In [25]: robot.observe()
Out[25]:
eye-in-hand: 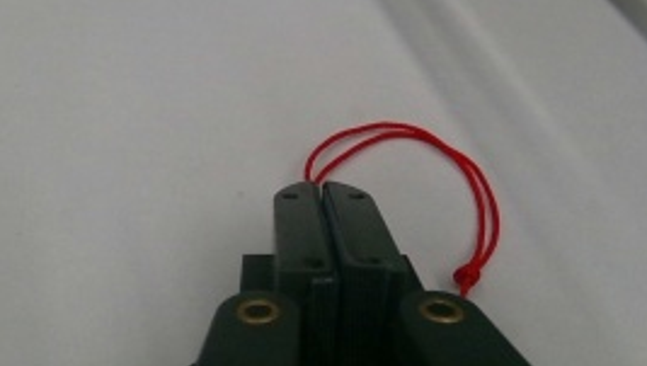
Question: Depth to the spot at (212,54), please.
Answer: 14.1 cm.

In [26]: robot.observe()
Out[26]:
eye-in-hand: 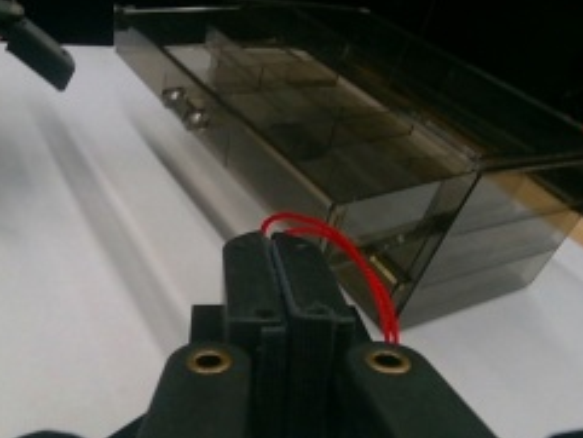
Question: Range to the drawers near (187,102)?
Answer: 26.3 cm.

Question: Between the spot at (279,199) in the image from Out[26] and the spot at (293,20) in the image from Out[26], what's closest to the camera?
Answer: The spot at (279,199) in the image from Out[26].

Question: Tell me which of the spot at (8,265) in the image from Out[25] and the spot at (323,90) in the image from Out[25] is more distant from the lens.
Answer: The spot at (323,90) in the image from Out[25].

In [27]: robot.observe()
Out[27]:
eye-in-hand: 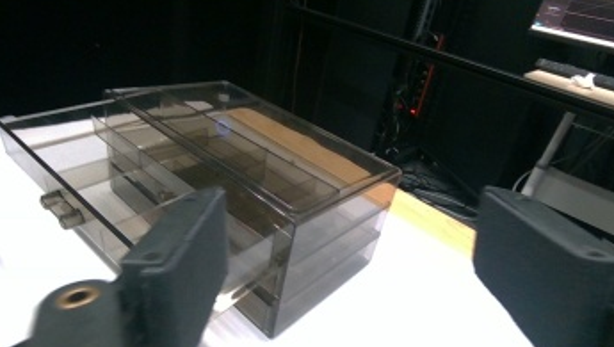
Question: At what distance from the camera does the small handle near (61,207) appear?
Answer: 23.3 cm.

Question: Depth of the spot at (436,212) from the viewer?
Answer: 50.6 cm.

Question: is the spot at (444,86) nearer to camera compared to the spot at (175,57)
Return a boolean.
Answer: False

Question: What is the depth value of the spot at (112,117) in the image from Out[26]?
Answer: 40.5 cm.

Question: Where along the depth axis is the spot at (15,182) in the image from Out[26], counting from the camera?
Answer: 30.8 cm.

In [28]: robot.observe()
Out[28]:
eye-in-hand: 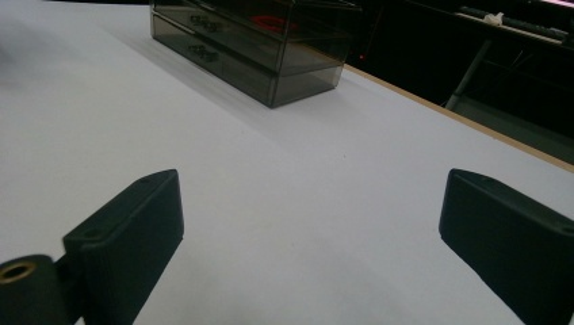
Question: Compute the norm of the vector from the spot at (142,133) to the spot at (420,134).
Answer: 29.0 cm.

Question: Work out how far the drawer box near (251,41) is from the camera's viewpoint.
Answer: 29.8 cm.

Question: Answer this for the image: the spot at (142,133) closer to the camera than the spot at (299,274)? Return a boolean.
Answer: False

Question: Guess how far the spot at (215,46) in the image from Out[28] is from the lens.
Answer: 33.3 cm.

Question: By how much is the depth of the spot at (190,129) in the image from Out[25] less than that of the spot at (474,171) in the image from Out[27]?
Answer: 167.7 cm.

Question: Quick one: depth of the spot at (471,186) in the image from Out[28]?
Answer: 8.3 cm.

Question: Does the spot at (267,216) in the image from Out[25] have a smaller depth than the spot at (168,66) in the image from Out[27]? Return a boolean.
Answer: True

